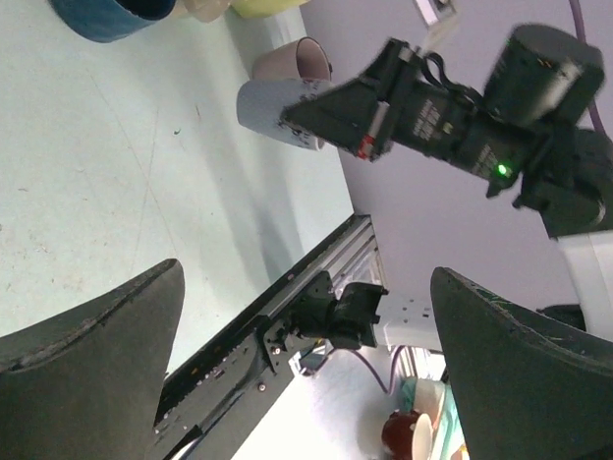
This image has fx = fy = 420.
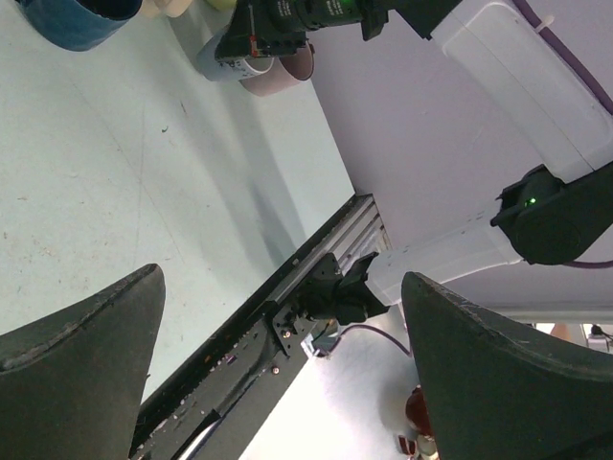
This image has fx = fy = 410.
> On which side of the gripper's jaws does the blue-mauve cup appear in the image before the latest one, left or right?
left
